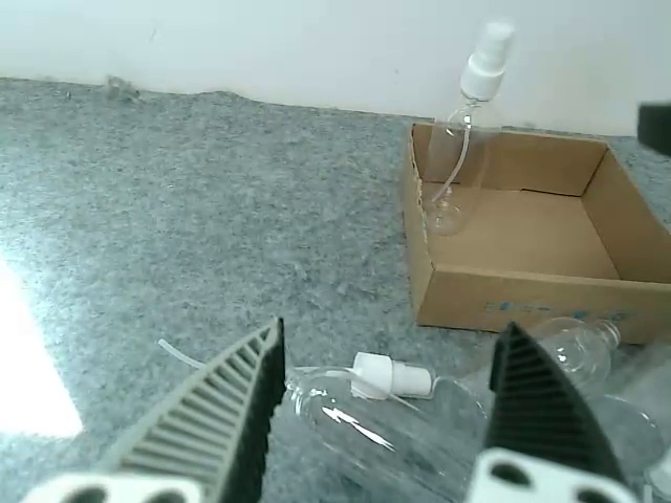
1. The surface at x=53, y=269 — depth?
approx. 0.286 metres
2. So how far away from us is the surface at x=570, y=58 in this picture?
approx. 0.447 metres
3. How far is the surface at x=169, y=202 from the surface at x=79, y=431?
approx. 0.157 metres
